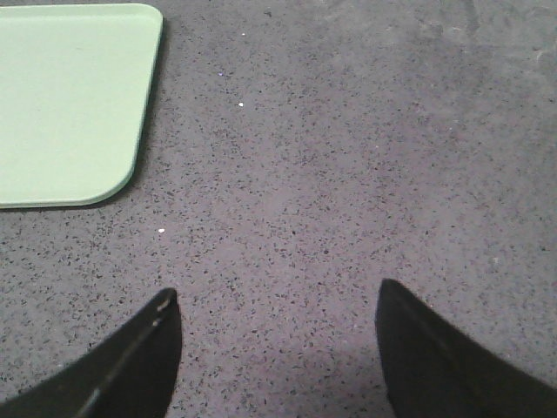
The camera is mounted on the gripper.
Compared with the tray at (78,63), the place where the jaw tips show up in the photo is lower.
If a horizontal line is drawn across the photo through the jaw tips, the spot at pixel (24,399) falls below it.
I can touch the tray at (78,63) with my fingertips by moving 7.7 inches left, 1.9 inches up and 13.3 inches forward.
